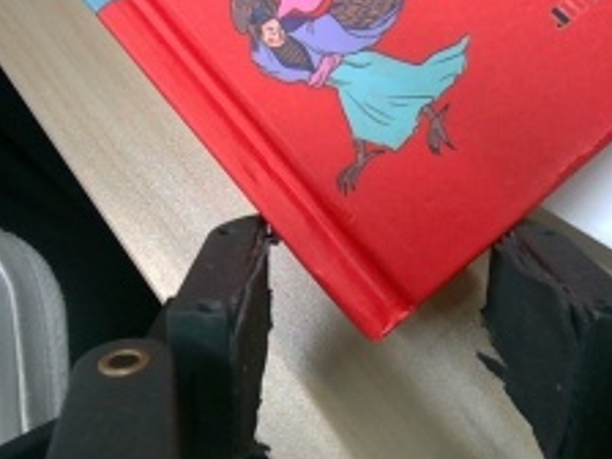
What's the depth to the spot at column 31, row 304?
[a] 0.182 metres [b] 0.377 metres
[a]
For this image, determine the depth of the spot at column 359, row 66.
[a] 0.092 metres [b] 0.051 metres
[a]
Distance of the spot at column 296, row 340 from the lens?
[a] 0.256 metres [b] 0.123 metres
[b]
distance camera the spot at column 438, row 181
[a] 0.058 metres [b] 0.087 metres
[b]
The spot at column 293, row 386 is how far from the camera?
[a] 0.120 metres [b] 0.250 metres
[a]
